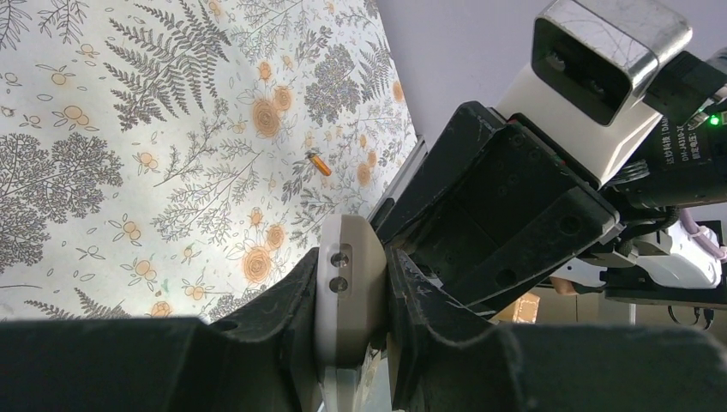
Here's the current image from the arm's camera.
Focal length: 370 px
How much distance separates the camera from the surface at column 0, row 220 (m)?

0.240 m.

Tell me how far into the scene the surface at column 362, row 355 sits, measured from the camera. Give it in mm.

99 mm.

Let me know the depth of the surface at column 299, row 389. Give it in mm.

74 mm.

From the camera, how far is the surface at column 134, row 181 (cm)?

31.1 cm.

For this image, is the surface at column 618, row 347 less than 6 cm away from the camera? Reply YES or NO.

YES.

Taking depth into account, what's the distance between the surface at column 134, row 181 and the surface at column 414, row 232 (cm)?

25.5 cm.

